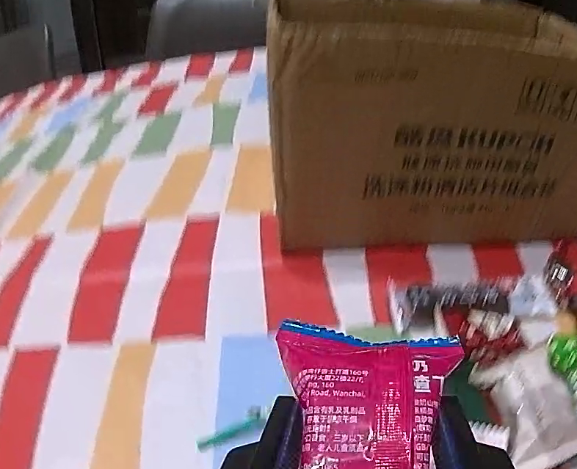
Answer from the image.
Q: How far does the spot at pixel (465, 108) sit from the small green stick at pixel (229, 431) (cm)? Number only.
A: 21.1
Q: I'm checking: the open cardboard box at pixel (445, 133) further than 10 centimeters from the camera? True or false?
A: true
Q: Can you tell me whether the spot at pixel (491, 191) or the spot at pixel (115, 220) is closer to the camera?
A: spot at pixel (491, 191)
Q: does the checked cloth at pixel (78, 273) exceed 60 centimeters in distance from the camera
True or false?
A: false
